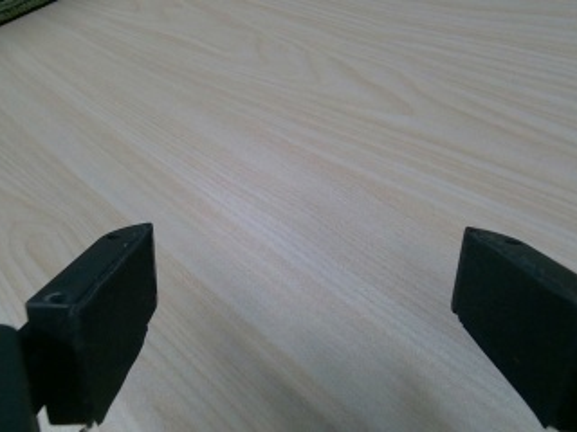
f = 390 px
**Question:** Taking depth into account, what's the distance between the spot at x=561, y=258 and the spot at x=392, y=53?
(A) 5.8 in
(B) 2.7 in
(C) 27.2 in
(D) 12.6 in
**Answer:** (A)

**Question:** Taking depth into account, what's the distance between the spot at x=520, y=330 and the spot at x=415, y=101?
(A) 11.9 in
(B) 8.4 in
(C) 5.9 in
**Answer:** (C)

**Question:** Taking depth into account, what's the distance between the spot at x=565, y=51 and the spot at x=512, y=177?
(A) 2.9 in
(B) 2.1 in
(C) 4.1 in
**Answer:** (C)

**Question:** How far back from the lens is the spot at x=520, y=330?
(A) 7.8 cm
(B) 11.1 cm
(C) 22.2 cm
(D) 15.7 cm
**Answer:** (A)

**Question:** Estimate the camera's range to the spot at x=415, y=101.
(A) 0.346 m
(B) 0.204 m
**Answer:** (B)

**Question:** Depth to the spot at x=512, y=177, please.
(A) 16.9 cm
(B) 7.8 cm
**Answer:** (A)

